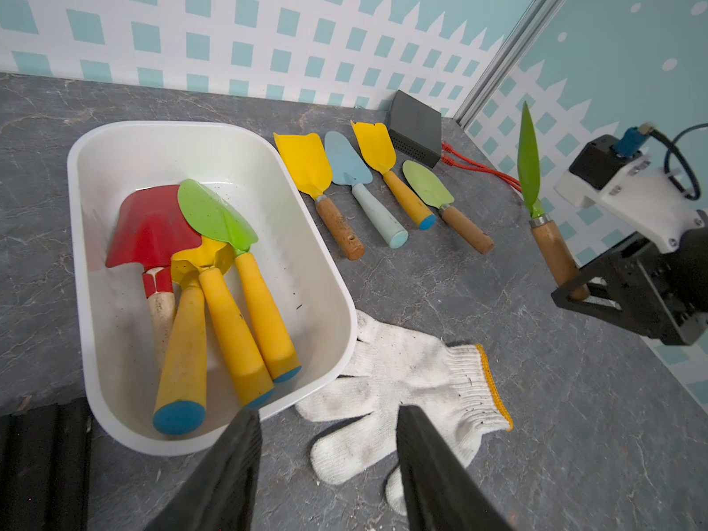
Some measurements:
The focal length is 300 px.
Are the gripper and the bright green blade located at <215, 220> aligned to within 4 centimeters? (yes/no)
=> no
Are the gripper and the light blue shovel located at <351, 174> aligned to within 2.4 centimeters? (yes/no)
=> no
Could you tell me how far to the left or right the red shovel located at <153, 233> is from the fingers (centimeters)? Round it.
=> left by 14
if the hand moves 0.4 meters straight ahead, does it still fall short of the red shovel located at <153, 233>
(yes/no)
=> no
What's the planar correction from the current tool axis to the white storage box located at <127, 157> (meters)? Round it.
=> left by 0.17, up by 0.04
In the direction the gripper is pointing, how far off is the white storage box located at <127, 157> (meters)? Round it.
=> 0.20
